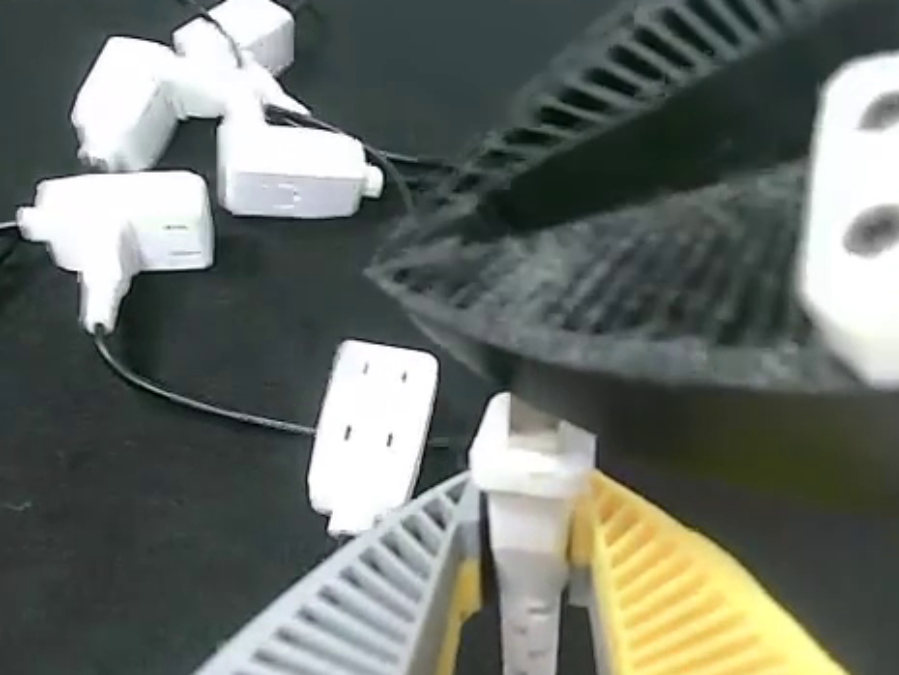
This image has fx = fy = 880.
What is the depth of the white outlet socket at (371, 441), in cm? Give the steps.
True size ≈ 3.3 cm
Edges: (317, 430), (422, 452)
Size in the image = √((422 - 317)² + (452 - 430)²) = 107 px
Depth = focal length × true size / size in the image = 880 × 3.3 / 107 = 27.1 cm
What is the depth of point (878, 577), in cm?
29.3
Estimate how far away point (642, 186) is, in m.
0.11
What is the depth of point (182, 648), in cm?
24.1
